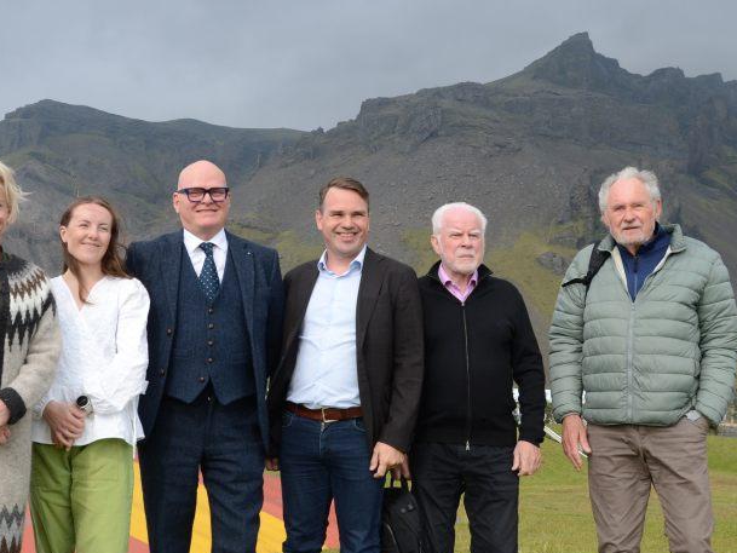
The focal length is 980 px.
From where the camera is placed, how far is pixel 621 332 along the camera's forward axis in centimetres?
539

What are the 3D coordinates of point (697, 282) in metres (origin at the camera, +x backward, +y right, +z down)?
(-5.38, 1.71, 0.04)

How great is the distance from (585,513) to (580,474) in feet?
29.1

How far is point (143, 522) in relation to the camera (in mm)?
10657

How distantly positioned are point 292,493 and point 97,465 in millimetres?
1086

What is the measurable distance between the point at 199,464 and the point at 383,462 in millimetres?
967

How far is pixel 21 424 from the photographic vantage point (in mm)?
4407

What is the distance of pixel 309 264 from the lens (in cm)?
529

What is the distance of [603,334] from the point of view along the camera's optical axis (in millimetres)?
5440

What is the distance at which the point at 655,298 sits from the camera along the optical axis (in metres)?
5.38

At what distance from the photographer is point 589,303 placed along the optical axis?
556 centimetres

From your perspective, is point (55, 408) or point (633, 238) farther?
point (633, 238)

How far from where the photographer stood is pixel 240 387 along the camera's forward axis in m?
5.00

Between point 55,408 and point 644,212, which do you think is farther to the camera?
point 644,212

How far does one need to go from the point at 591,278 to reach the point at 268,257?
1.80 meters

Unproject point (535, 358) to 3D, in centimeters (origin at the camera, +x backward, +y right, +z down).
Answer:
(-552, 91, 46)

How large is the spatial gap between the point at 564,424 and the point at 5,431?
3019 mm

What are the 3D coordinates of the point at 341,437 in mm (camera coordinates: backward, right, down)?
(-5141, -143, 851)

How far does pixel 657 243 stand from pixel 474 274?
98 cm

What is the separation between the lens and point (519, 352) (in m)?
5.51
